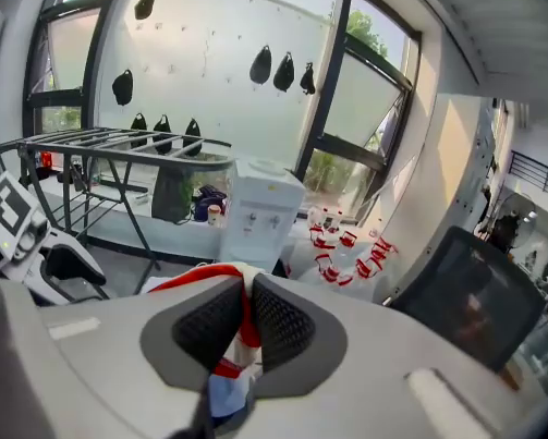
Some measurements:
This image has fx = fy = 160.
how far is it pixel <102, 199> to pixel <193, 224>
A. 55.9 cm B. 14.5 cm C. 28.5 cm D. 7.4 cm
A.

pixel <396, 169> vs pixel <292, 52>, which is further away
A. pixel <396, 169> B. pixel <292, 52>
A.

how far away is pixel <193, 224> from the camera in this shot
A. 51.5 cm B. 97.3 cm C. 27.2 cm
B.

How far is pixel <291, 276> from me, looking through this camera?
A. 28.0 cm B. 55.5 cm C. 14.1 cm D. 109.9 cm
D.

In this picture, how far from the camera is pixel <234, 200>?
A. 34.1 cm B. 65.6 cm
B.

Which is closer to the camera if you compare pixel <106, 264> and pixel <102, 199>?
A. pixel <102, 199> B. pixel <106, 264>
A.

